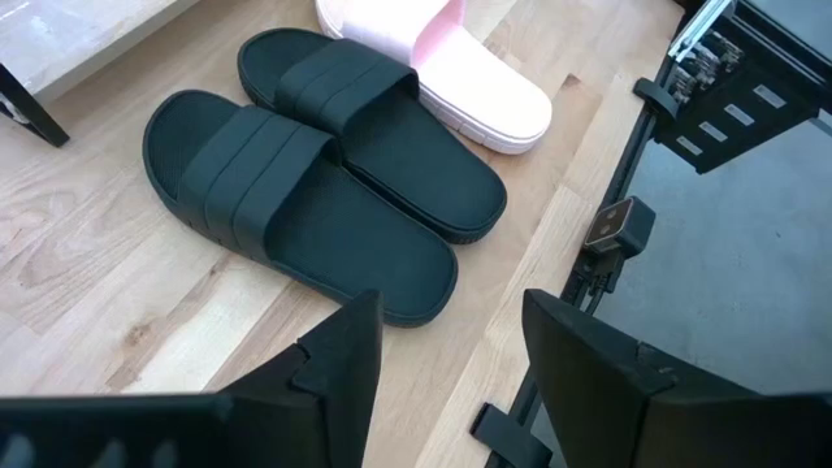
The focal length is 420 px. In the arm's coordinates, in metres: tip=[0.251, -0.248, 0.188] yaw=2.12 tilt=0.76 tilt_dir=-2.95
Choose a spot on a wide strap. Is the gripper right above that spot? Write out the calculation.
Wide strap: pixel (342, 77)
Going straight down, the gripper lands at: (344, 361)
Gap right in the image ~ -0.020 m
Gap up in the image ~ 0.189 m
Image right, in the arm's axes = (cos(yaw), sin(yaw)) = (cos(2.12), sin(2.12)) = (-0.522, 0.853)
Image up, in the arm's axes = (-sin(yaw), cos(yaw)) = (-0.853, -0.522)
Move = gap right * image right + gap up * image up = -0.020 * (-0.522, 0.853) + 0.189 * (-0.853, -0.522) = (-0.151, -0.116) m
New position = tip + move = (0.251, -0.248) + (-0.151, -0.116) = (0.100, -0.364) m
Length of the move = sqrt((-0.151)**2 + (-0.116)**2) = 0.190 m
Lined up (within 0.02 m)? 0.190 >= 0.02, so no
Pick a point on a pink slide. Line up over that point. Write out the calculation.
Pink slide: pixel (481, 96)
Going straight down, the gripper lands at: (344, 361)
Gap right in the image ~ 0.102 m
Gap up in the image ~ 0.221 m
Image right, in the arm's axes = (cos(yaw), sin(yaw)) = (cos(2.12), sin(2.12)) = (-0.522, 0.853)
Image up, in the arm's axes = (-sin(yaw), cos(yaw)) = (-0.853, -0.522)
Move = gap right * image right + gap up * image up = 0.102 * (-0.522, 0.853) + 0.221 * (-0.853, -0.522) = (-0.242, -0.028) m
New position = tip + move = (0.251, -0.248) + (-0.242, -0.028) = (0.009, -0.276) m
Length of the move = sqrt((-0.242)**2 + (-0.028)**2) = 0.244 m
Lined up to begin with (within 0.02 m)? 0.244 >= 0.02, so no
